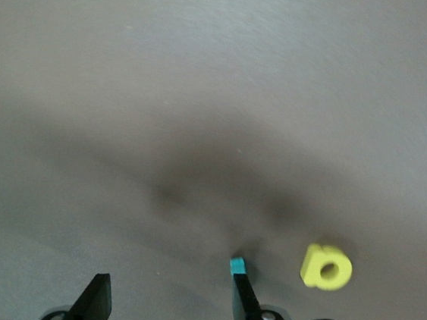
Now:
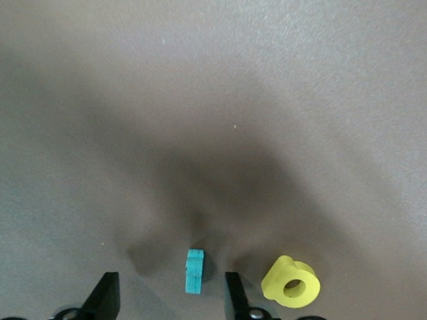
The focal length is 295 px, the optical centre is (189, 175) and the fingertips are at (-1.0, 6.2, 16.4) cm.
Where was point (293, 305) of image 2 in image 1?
[332, 288]
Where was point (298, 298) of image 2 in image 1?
[334, 280]
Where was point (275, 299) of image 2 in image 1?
[315, 284]
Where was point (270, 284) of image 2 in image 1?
[307, 272]
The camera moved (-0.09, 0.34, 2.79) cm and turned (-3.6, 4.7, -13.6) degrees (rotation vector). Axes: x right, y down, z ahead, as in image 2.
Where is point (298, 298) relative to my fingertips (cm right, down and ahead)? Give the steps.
Same point in image 1: (334, 280)
Lens distortion: small
Corrected for the turn = (334, 280) rotated by (3.6, -4.7, 13.6) degrees = (278, 283)
Disparity in x = 278 − 298 = -20 px
Pixels from centre = 278 − 189 = 89 px
Depth = (focal length × move right − pixels from centre × move ahead) ÷ disparity = (295 × (-0.09) − 89 × 2.79) ÷ (-20) = (-26.55 − 248.31) ÷ (-20) = -274.86 ÷ (-20) = 13.7 cm
Right of the camera = (x − centre x) × depth ÷ focal length = (298 − 189) × 13.7 ÷ 295 = 5.1 cm
Down from the camera = (y − centre y) × depth ÷ focal length = (298 − 175) × 13.7 ÷ 295 = 5.7 cm
Offset = (right, down, depth) − fingertips = (5.1, 5.7, 13.7) − (-1.0, 6.2, 16.4) = (6.1, -0.5, -2.7) cm
Would closing now pinch that exact spot? no
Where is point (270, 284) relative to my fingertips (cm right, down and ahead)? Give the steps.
Same point in image 1: (307, 272)
Lens distortion: small
Corrected for the turn = (307, 272) rotated by (3.6, -4.7, 13.6) degrees = (255, 271)
Disparity in x = 255 − 270 = -15 px
Pixels from centre = 255 − 189 = 66 px
Depth = (focal length × move right − pixels from centre × move ahead) ÷ disparity = (295 × (-0.09) − 66 × 2.79) ÷ (-15) = (-26.55 − 184.14) ÷ (-15) = -210.69 ÷ (-15) = 14.0 cm
Right of the camera = (x − centre x) × depth ÷ focal length = (270 − 189) × 14.0 ÷ 295 = 3.8 cm
Down from the camera = (y − centre y) × depth ÷ focal length = (284 − 175) × 14.0 ÷ 295 = 5.2 cm
Offset = (right, down, depth) − fingertips = (3.8, 5.2, 14.0) − (-1.0, 6.2, 16.4) = (4.8, -1.0, -2.4) cm
Would closing now pinch that exact spot? maybe
